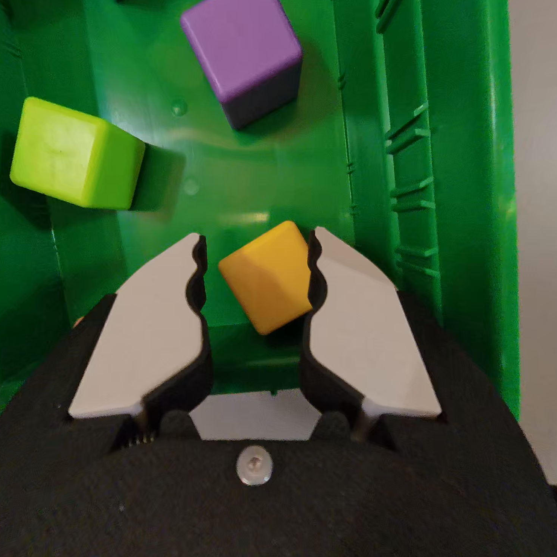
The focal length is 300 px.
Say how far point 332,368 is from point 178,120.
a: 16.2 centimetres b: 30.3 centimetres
a
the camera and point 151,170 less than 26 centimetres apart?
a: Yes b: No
a
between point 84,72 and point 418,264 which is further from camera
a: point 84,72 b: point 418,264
a
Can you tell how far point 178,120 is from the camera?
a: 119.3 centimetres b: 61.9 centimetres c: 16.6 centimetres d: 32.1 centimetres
c
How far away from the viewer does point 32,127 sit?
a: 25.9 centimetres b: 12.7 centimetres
b
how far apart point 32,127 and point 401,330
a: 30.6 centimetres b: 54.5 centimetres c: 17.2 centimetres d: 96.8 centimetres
c
